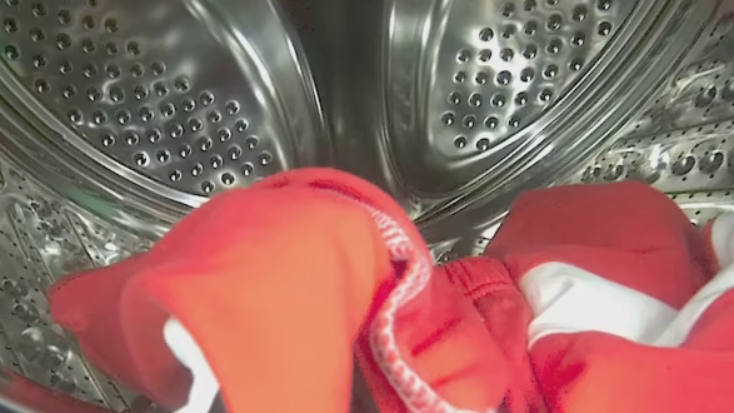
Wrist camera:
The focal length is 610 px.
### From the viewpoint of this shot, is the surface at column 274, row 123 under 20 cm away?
no

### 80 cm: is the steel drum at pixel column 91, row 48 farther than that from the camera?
no

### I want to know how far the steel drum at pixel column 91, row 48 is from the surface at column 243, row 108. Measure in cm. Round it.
10 cm

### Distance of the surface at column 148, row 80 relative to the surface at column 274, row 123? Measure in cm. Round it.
9 cm

